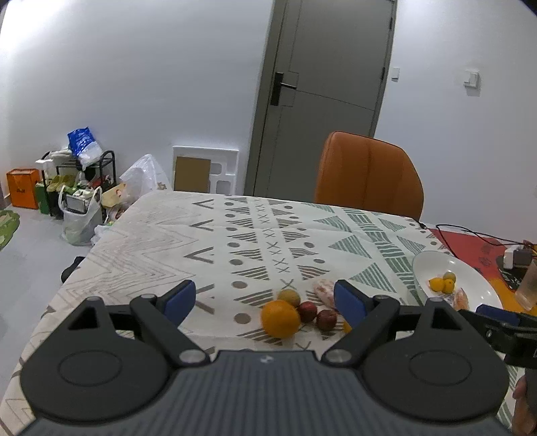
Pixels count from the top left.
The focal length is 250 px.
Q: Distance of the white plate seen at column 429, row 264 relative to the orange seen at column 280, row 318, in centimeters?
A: Around 31.0 cm
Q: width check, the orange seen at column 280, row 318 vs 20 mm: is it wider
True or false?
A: True
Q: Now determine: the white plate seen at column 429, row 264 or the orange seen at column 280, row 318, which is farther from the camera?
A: The white plate
